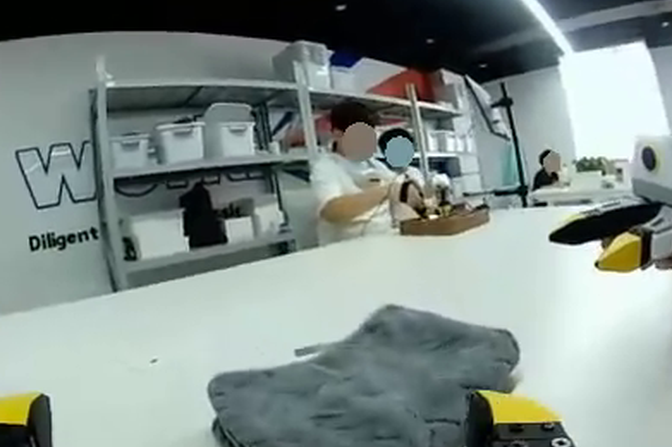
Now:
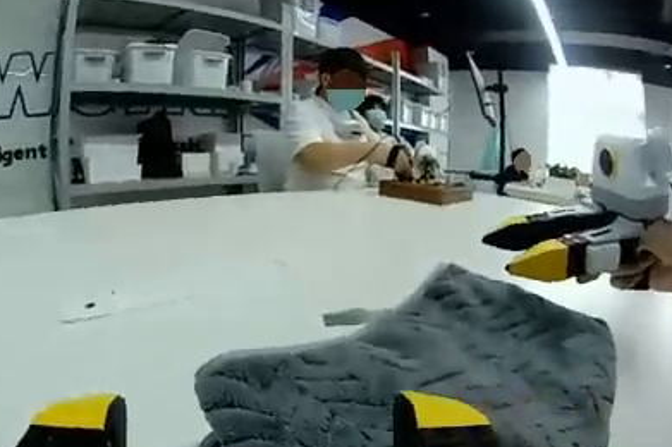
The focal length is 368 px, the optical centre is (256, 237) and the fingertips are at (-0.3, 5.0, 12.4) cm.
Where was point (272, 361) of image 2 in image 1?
[248, 376]
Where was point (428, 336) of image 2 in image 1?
[355, 356]
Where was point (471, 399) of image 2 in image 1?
[355, 391]
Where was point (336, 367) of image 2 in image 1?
[287, 377]
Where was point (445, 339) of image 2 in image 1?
[366, 357]
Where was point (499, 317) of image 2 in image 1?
[413, 338]
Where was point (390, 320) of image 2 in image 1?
[333, 348]
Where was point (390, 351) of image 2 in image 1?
[326, 367]
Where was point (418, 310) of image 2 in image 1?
[357, 340]
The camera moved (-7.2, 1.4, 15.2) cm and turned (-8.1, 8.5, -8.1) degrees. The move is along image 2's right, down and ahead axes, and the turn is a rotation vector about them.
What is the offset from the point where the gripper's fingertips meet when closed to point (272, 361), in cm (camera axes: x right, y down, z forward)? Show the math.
In image 1: (248, 376)
Lens distortion: small
Corrected for the turn = (248, 376) rotated by (8.1, -8.5, 8.1) degrees = (179, 315)
Shift in x = 179 - 272 = -93 px
Pixels from centre = 179 - 256 = -77 px
Depth = (focal length · move right - pixels from centre · move ahead) / shift = (368 · (-7.2) - (-77) · 15.2) / (-93) = (-2649.6 - (-1170.4)) / (-93) = -1479.2 / (-93) = 15.9 cm
Right of the camera ≈ 0.7 cm
Down from the camera ≈ 5.6 cm
From the fingertips = (right, down, depth) - fingertips = (0.7, 5.6, 15.9) - (-0.3, 5.0, 12.4) = (1.0, 0.6, 3.5) cm
Would closing now pinch that exact spot? no
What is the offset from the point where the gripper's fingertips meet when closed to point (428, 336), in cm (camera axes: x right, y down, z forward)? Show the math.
In image 1: (355, 356)
Lens distortion: too large to triangulate
Estimated depth ≈ 19.5 cm
Right of the camera ≈ 10.2 cm
Down from the camera ≈ 5.8 cm
From the fingertips = (right, down, depth) - fingertips = (10.2, 5.8, 19.5) - (-0.3, 5.0, 12.4) = (10.5, 0.8, 7.1) cm
Would closing now pinch that exact spot? no
